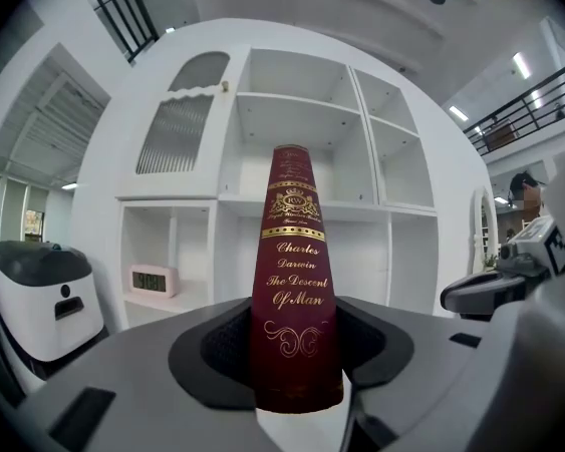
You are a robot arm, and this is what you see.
Can you tell how much farther the camera is from pixel (x=198, y=210) than from pixel (x=307, y=266)? [inches]
10.4 in
i need the depth for pixel (x=261, y=176)
[inches]
22.9 in
I want to know how far pixel (x=332, y=114) is from the camera. [inches]
15.9 in
What distance separates pixel (x=371, y=136) from the camera? [inches]
15.0 in
What depth does the camera see pixel (x=232, y=111) at? [inches]
13.3 in
how far is it pixel (x=198, y=210) to pixel (x=332, y=114)
[inches]
19.5 in
